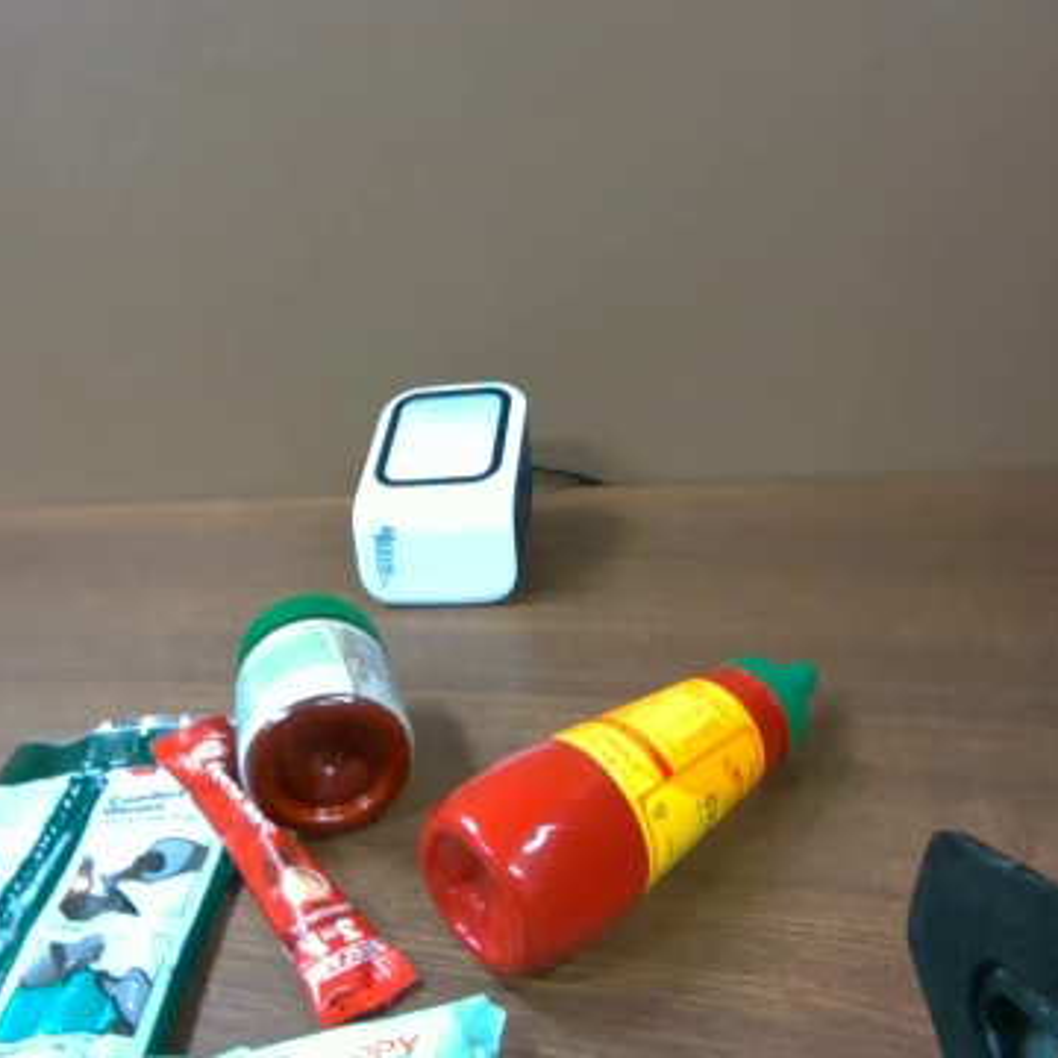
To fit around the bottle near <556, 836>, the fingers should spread 5.1 cm.
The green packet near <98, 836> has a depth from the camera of 36.7 cm.
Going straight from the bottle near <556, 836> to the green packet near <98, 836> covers 19.2 cm.
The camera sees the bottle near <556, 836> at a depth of 27.7 cm.
